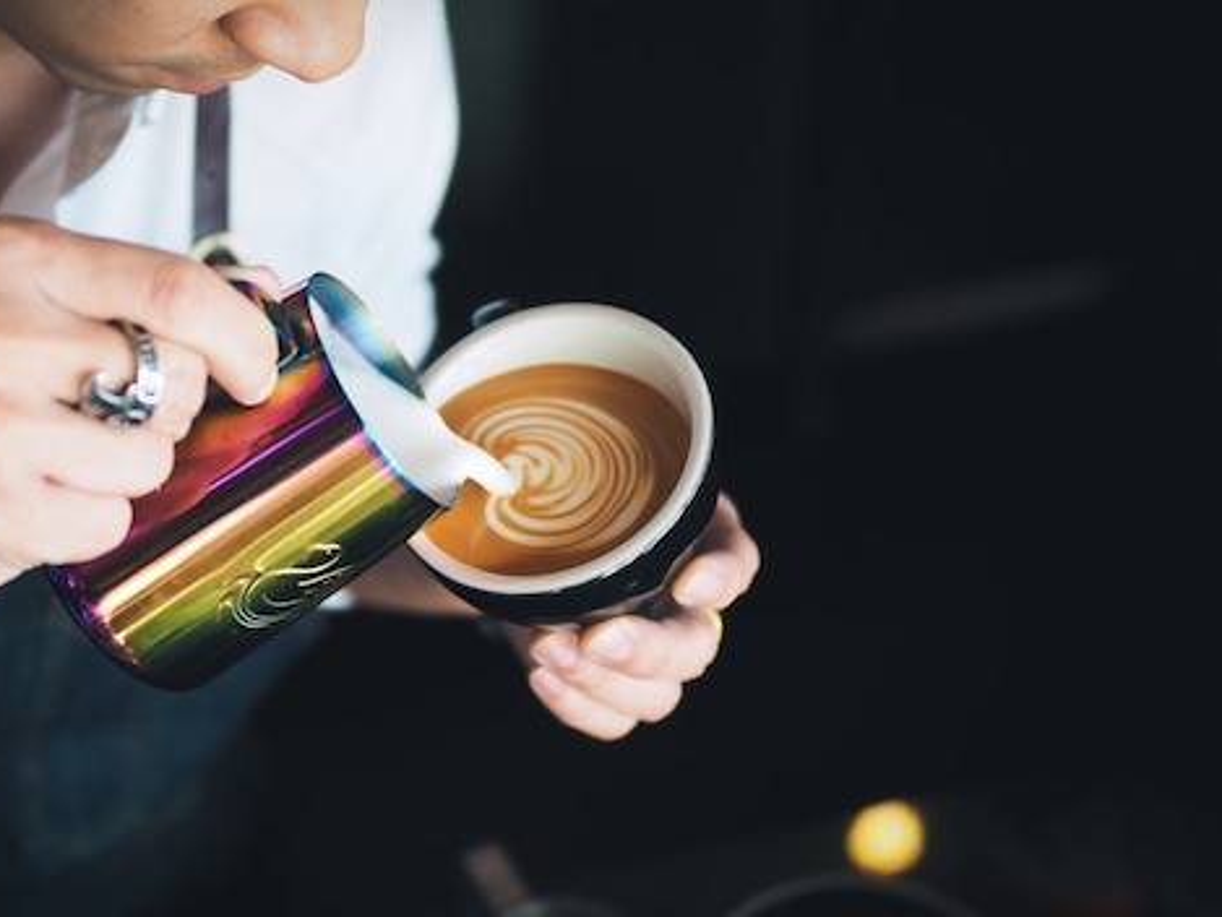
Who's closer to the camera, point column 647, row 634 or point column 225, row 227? point column 647, row 634
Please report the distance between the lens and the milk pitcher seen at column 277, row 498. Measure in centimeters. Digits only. 61
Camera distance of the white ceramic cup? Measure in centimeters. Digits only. 64
